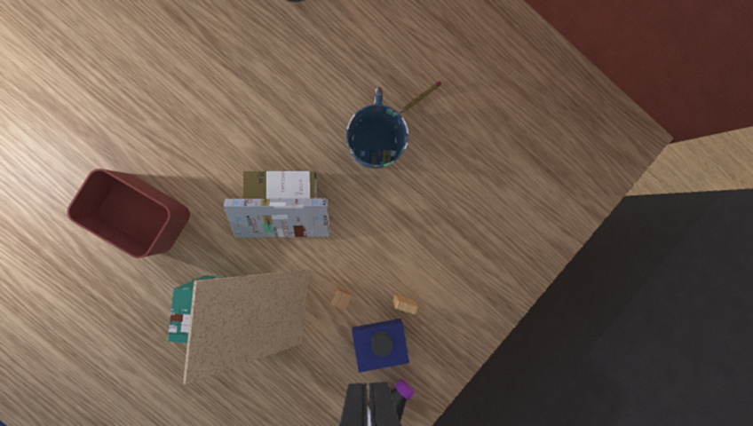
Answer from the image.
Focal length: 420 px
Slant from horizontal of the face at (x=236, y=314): 58 deg
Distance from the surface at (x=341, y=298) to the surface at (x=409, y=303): 10.7 centimetres
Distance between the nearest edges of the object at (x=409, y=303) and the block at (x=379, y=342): 2.2 centimetres
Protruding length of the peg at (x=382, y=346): 2.1 centimetres
